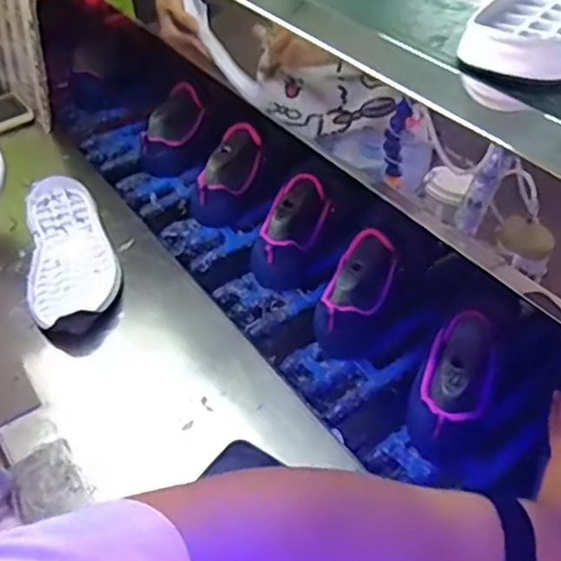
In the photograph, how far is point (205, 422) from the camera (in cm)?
64.2

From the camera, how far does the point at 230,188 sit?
869 mm

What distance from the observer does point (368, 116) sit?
3.561 ft

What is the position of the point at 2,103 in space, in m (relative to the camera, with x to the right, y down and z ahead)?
(-0.479, -0.307, 1.176)

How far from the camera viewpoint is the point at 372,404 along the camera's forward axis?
26.95 inches

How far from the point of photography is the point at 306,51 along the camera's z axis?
94.6 cm

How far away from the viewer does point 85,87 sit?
3.910 feet

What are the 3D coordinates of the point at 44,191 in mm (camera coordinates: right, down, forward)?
(-314, -120, 913)

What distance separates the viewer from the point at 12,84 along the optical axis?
3.784 ft

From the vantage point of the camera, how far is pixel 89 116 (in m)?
1.19

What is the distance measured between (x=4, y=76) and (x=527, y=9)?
38.86 inches

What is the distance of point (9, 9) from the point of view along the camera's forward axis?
1.03 meters

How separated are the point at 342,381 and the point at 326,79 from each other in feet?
2.07

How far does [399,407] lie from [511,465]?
12.2 centimetres

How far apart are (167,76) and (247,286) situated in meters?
0.59

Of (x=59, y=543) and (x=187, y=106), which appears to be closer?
(x=59, y=543)

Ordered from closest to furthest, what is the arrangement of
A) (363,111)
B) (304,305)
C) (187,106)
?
(304,305) → (187,106) → (363,111)

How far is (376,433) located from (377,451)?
0.02 m

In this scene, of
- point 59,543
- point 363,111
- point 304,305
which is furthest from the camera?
point 363,111

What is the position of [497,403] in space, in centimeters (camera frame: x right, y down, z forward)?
(22.1, 12.5, 66.9)

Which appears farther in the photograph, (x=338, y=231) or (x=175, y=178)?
(x=175, y=178)

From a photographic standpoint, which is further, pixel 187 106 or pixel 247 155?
pixel 187 106

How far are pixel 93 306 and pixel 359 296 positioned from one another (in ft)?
0.96
